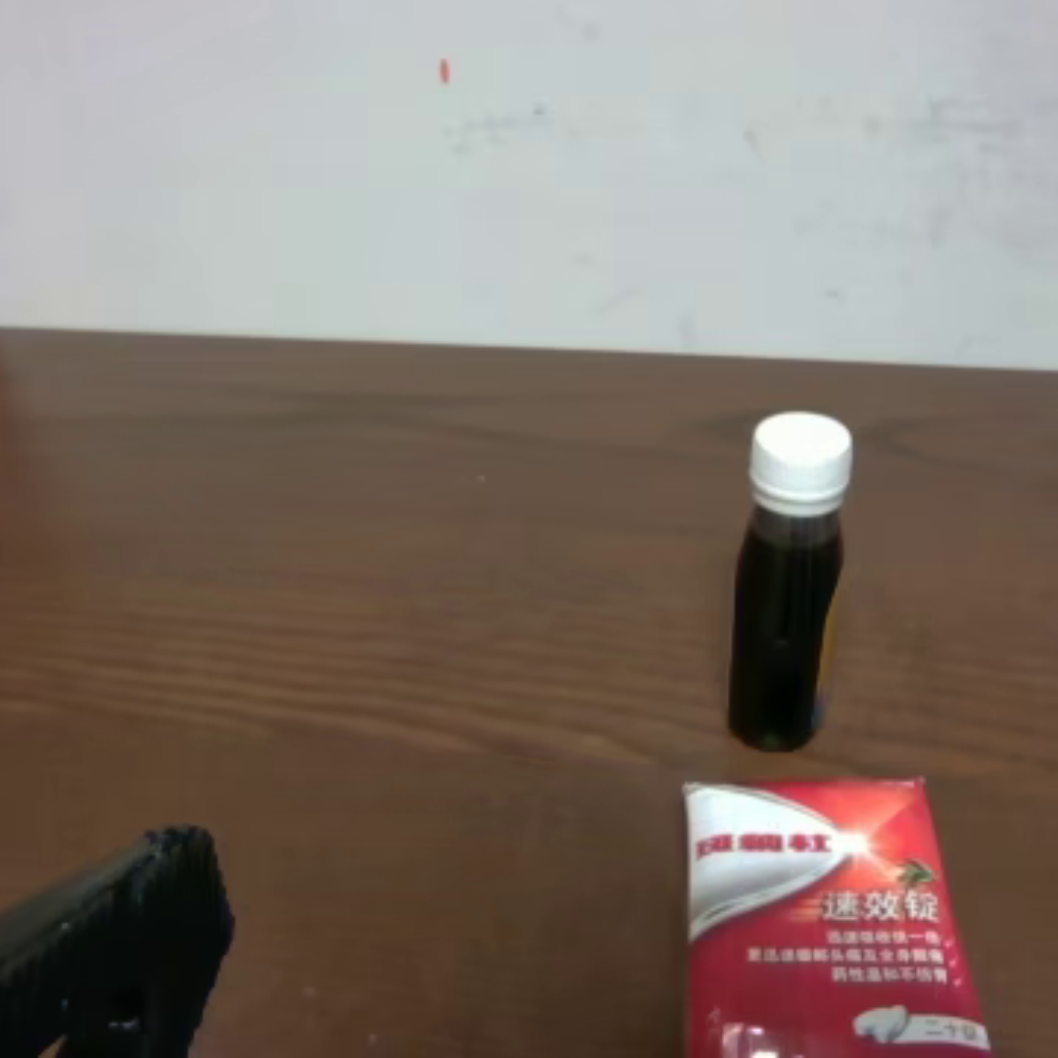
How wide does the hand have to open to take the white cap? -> 29 millimetres.
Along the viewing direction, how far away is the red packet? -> 224 millimetres.
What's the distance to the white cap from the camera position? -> 281 millimetres.
